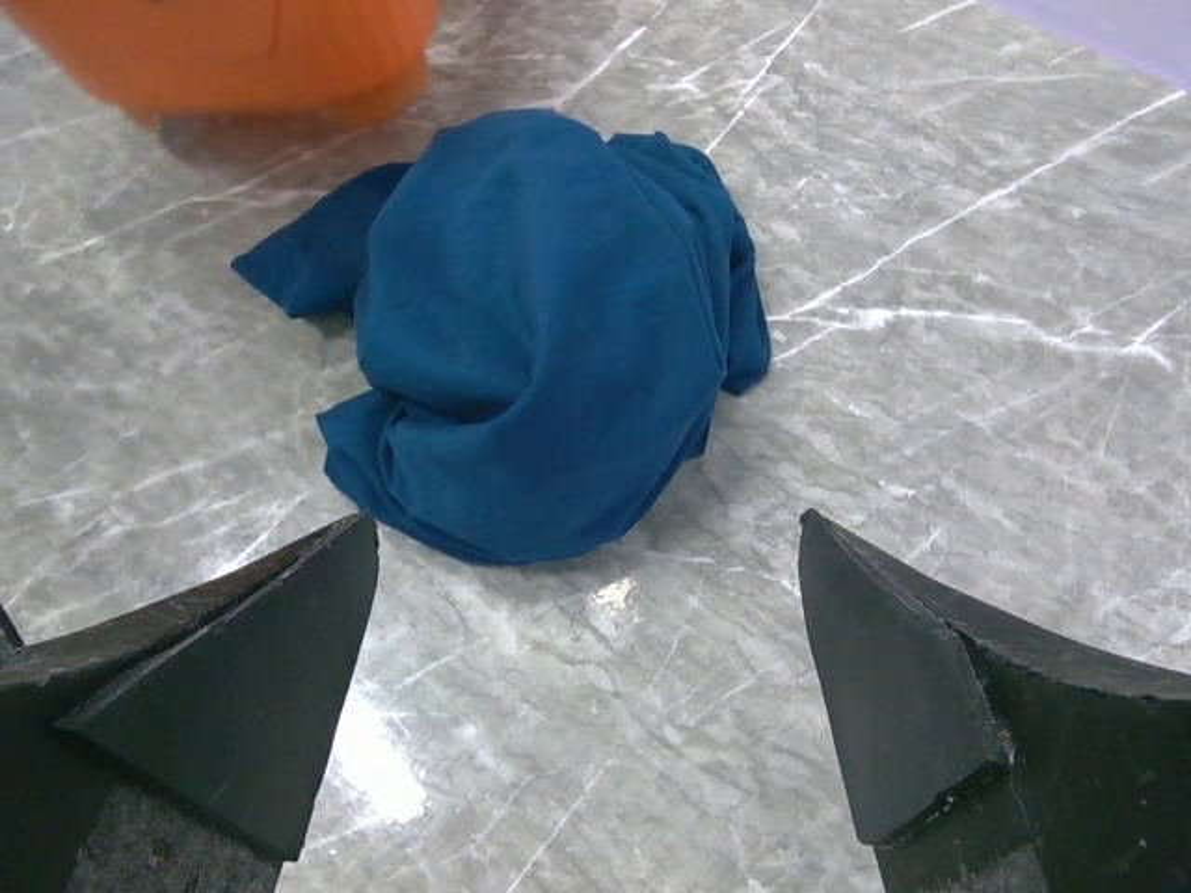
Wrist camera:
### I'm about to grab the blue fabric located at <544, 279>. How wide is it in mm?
238 millimetres

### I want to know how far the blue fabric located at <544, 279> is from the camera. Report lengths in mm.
281 millimetres

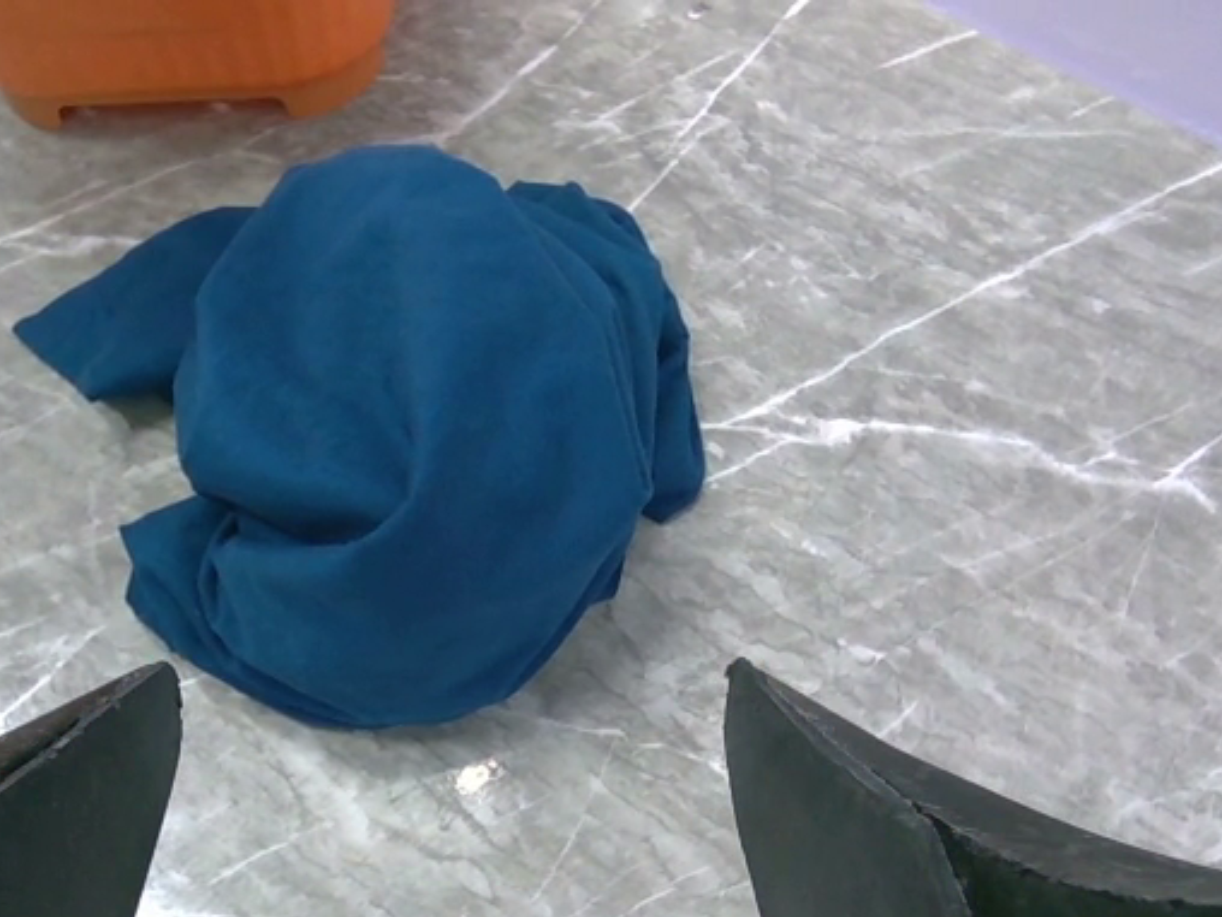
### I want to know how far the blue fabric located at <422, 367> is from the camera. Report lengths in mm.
284 millimetres

